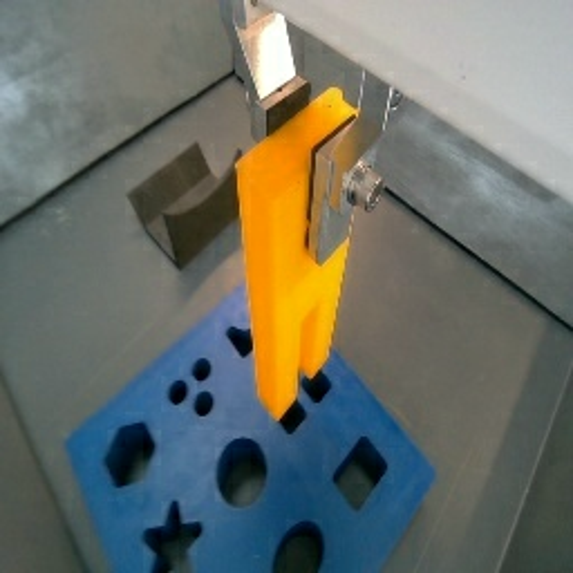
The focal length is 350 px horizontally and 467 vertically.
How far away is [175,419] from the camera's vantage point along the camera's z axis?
1.021 feet

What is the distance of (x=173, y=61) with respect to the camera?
603 millimetres

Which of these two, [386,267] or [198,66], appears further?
[198,66]

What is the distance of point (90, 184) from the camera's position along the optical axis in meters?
0.530

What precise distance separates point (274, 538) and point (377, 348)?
19.9 centimetres

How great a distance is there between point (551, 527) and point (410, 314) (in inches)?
7.68

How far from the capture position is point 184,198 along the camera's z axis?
505 mm

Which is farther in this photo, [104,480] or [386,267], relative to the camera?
[386,267]

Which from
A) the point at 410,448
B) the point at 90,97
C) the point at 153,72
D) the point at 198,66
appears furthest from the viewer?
the point at 198,66

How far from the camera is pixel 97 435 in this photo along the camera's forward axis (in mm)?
305

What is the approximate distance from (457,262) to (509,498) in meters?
0.218

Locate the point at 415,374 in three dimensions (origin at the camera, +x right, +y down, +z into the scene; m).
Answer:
(0.149, 0.071, 0.385)

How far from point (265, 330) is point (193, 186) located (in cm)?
38.9

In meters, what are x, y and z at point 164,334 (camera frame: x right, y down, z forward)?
(-0.135, 0.040, 0.410)

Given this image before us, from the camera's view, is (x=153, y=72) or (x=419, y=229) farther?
(x=153, y=72)

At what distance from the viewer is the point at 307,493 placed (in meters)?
0.283

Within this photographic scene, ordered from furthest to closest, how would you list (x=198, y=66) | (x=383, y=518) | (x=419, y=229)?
(x=198, y=66) > (x=419, y=229) > (x=383, y=518)

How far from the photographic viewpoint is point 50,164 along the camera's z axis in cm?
51.1

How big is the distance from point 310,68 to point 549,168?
581mm

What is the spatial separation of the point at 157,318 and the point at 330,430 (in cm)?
23.1

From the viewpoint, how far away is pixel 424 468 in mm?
291

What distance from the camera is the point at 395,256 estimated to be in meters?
0.464

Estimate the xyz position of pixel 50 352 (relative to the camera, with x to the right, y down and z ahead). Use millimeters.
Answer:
(-264, 55, 400)
